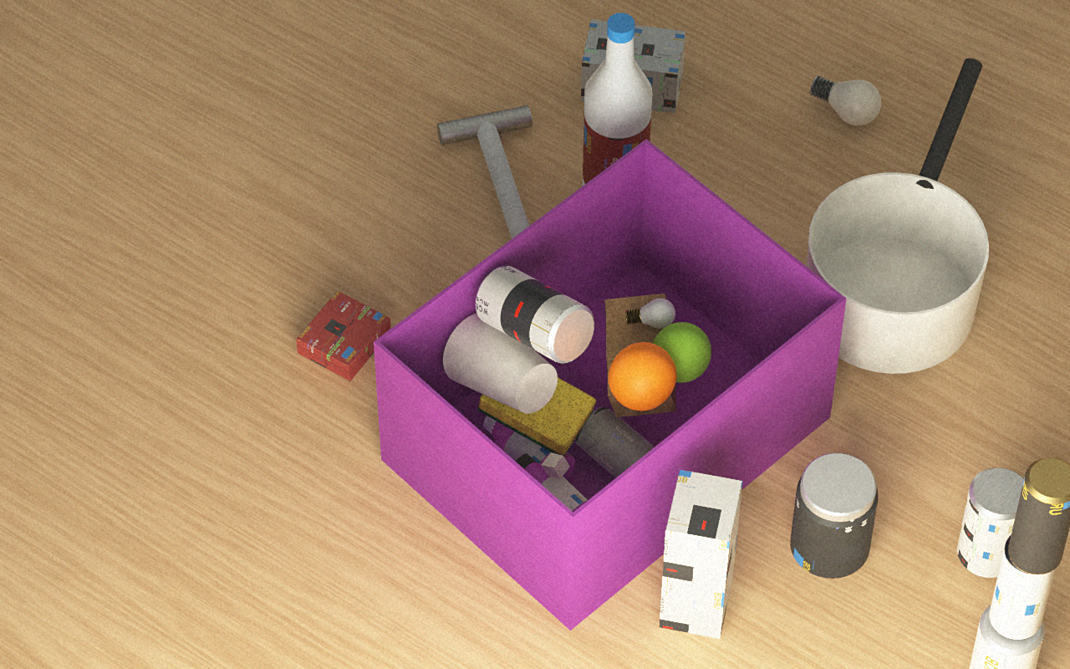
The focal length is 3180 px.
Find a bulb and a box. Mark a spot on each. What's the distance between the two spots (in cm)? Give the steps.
Bulb: pixel (653, 314), depth ≈ 341.9 cm
Box: pixel (700, 554), depth ≈ 323.8 cm
Difference across the image ≈ 24.9 cm
Depth difference = 341.9 − 323.8 = 18.1 cm
Total distance = √(difference across the image² + depth difference²) = √(24.9² + 18.1²) = 30.8 cm
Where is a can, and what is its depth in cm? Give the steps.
Pixel: (1018, 600)
Edges: (997, 583), (1048, 596)
Size in the image = √((1048 − 997)² + (596 − 583)²) = 53 px
Actual size ≈ 5.2 cm
Depth = focal length × actual size / size in the image = 3180 × 5.2 / 53 = 312.0 cm
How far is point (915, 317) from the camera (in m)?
3.478
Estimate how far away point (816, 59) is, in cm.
384.2
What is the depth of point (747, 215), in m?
3.700
